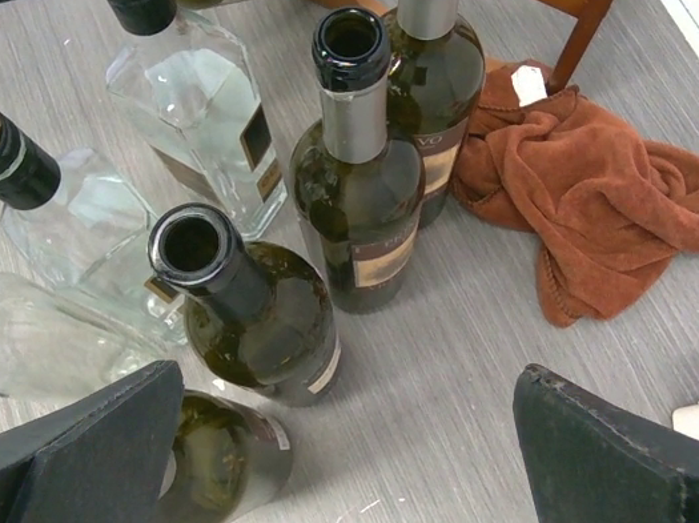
If this photo were rotated a quarter turn clockwise, which part would the orange cloth at <617, 196> end up in, top or bottom?
Bottom
Would it be wrong to say the gripper is to the left of the wine bottle at <437, 76> in the wrist camera image?
No
